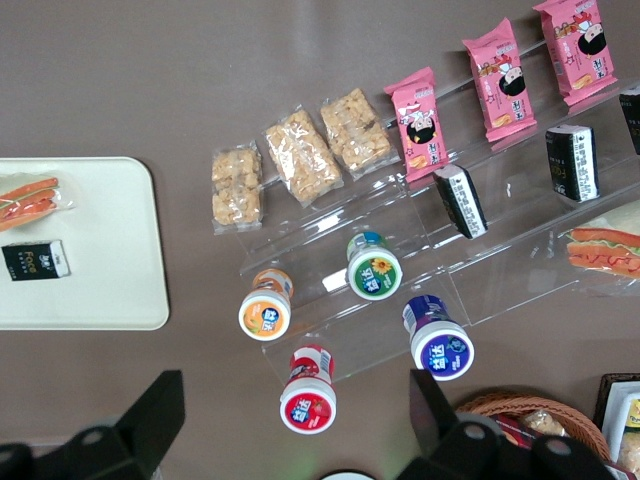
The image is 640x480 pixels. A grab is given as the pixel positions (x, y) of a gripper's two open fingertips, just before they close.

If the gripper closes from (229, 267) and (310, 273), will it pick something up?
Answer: No

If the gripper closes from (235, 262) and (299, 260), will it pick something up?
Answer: No

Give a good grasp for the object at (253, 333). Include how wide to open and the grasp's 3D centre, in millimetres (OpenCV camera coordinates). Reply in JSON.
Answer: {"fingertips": [[236, 295], [299, 316]], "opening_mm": 75, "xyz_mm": [-64, 75, 439]}

